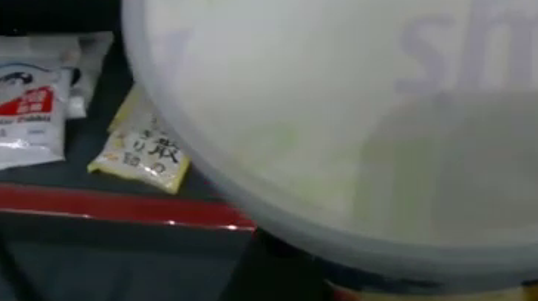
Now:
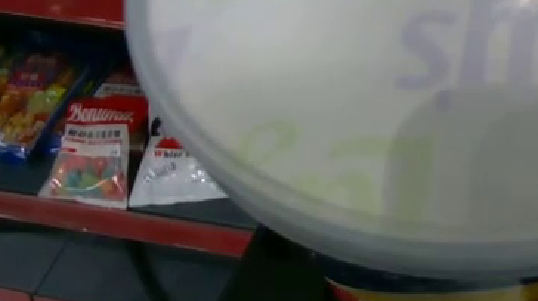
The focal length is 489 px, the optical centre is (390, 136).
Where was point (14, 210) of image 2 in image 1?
out of view
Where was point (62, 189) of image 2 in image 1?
out of view
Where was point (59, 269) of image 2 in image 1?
out of view
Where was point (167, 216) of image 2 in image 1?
out of view
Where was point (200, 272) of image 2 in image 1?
[64, 253]
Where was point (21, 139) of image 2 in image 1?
out of view
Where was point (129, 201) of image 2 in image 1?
out of view
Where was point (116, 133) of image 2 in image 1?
out of view
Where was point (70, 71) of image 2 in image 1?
out of view
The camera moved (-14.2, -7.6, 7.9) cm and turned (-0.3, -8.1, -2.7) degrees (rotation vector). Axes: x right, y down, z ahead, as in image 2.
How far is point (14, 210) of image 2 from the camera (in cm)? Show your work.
Same point in image 1: out of view, so can't triangulate
Depth by eye ≈ 70.0 cm
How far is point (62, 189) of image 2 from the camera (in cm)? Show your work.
Same point in image 1: out of view, so can't triangulate
Depth by eye ≈ 68.6 cm
